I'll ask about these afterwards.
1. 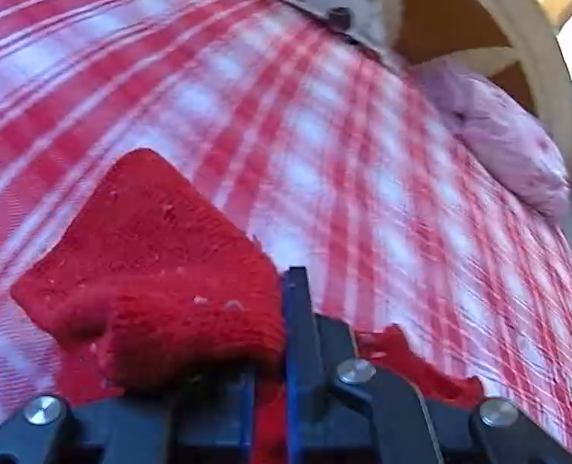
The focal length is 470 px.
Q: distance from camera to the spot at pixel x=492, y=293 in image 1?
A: about 732 millimeters
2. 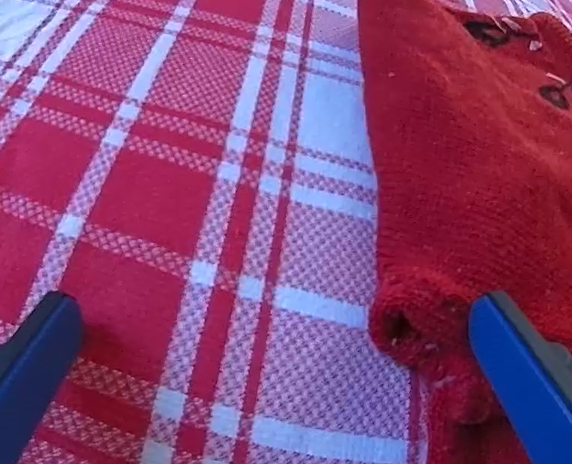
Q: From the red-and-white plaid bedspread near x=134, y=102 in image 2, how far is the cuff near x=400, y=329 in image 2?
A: about 121 millimeters
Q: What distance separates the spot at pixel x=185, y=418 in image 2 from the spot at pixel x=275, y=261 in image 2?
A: about 53 millimeters
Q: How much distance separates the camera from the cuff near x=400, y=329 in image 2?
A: about 127 millimeters
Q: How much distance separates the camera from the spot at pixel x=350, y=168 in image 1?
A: about 710 millimeters
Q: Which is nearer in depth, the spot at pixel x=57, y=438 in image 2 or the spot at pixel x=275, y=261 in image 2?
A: the spot at pixel x=57, y=438 in image 2
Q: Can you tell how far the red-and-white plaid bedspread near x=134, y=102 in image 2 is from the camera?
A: about 160 millimeters
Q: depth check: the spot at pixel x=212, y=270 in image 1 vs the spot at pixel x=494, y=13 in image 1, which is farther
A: the spot at pixel x=494, y=13 in image 1
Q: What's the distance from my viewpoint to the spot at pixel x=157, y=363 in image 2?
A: about 112 millimeters
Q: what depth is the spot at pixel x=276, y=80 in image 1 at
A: about 771 millimeters
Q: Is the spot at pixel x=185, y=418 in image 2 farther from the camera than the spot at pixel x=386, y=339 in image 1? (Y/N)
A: N
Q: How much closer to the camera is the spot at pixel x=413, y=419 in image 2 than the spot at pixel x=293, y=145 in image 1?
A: 533 millimeters
